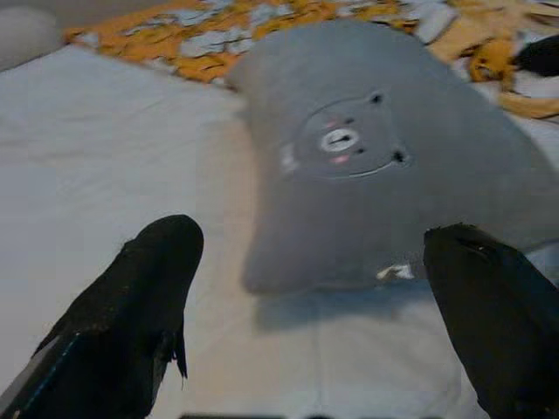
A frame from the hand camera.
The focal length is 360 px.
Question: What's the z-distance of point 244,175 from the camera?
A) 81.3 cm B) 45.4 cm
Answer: B)

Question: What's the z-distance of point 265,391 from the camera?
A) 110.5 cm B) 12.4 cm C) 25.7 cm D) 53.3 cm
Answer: C)

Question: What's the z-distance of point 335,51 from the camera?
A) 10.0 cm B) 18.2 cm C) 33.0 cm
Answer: C)

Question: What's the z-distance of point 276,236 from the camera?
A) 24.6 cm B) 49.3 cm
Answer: A)

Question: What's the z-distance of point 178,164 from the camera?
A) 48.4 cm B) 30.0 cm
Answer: A)

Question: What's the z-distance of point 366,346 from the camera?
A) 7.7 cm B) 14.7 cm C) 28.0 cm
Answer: C)

